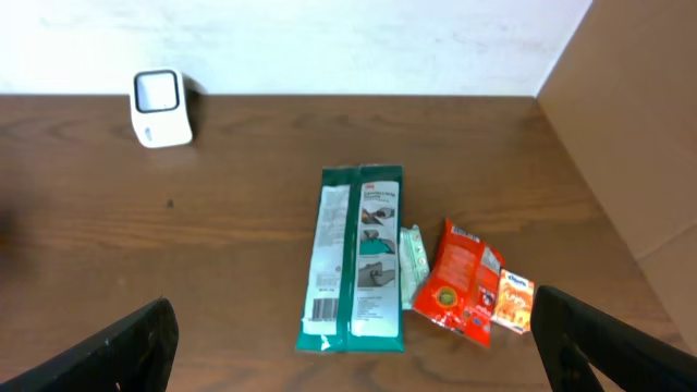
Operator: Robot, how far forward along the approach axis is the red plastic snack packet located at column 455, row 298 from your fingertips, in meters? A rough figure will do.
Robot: 0.30 meters more.
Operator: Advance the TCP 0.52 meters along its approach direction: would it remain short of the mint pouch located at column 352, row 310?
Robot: no
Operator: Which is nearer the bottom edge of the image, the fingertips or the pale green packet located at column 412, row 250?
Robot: The fingertips are nearer the bottom of the image than the pale green packet located at column 412, row 250.
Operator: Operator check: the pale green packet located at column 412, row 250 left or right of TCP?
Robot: Hmm, right.
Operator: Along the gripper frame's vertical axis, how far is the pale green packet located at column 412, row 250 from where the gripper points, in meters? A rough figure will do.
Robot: Move 0.23 meters down.
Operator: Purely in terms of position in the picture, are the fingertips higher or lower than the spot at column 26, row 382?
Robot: In the picture, the fingertips appear higher than the spot at column 26, row 382.
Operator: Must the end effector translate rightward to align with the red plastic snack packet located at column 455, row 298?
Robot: yes
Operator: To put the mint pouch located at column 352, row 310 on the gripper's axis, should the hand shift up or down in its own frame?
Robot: Move the gripper down.
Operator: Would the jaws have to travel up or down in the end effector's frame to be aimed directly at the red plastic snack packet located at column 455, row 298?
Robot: You'd move down.
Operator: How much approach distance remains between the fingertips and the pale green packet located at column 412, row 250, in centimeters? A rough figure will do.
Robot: It's 38 centimeters.
